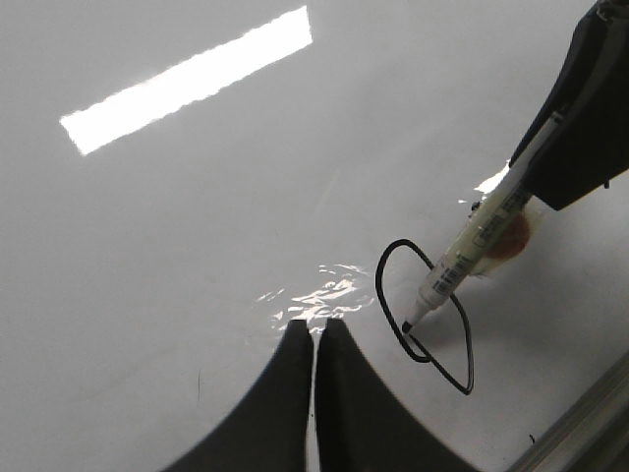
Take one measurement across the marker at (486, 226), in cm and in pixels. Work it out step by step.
Real span ≈ 1.5 cm
Opposite edges: (471, 215), (498, 236)
Span in pixels = sqrt((498 - 471)^2 + (236 - 215)^2) = 34 px
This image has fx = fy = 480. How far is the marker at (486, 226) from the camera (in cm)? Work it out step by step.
Depth = focal length * real span / span in pixels = 480 * 1.5 / 34 = 21.2 cm
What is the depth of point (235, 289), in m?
0.256
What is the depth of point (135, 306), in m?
0.245
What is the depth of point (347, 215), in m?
0.281
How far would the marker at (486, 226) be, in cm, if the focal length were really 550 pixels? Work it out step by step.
Depth = focal length * real span / span in pixels = 550 * 1.5 / 34 = 24.3 cm
